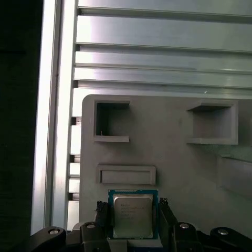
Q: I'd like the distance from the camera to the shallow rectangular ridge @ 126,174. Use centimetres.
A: 20.7 centimetres
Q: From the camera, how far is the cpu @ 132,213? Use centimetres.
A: 15.1 centimetres
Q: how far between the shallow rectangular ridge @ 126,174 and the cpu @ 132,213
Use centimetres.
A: 5.8 centimetres
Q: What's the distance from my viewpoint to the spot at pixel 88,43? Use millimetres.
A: 227 millimetres
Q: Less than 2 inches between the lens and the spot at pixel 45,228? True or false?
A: false
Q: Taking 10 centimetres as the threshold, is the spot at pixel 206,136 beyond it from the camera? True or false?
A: true
